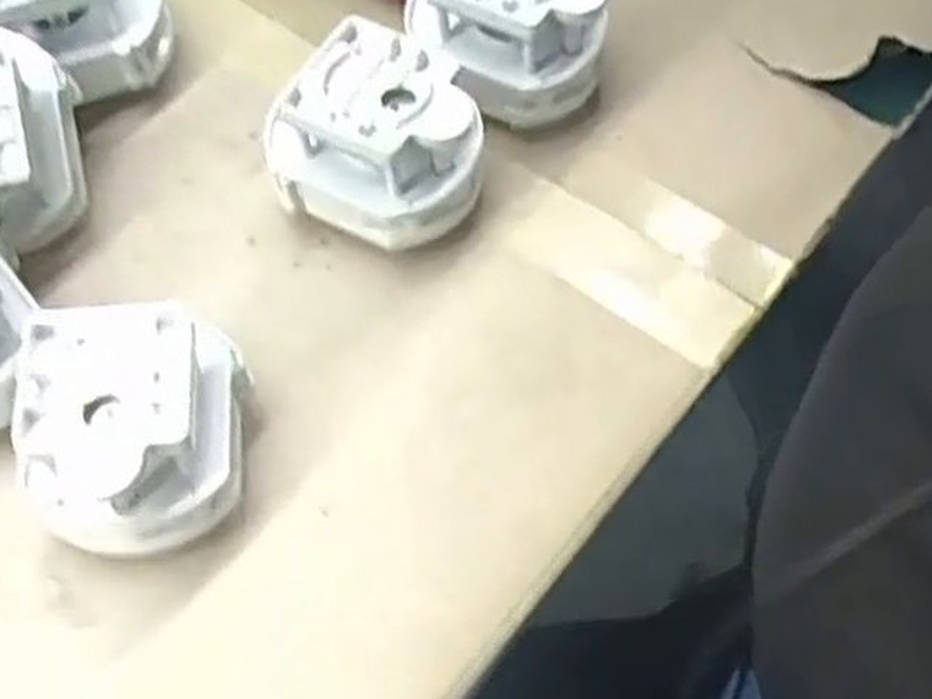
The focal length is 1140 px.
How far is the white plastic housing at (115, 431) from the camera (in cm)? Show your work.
Edge pixels: (129, 303), (129, 558)
Physical span ~ 7.3 cm
Span in the image = 558 - 303 = 255 px
Depth = focal length * physical span / span in the image = 1140 * 7.3 / 255 = 32.6 cm
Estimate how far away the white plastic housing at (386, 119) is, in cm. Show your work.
Edge pixels: (372, 21), (374, 247)
Physical span ~ 7.4 cm
Span in the image = sqrt((374 - 372)**2 + (247 - 21)**2) = 226 px
Depth = focal length * physical span / span in the image = 1140 * 7.4 / 226 = 37.3 cm
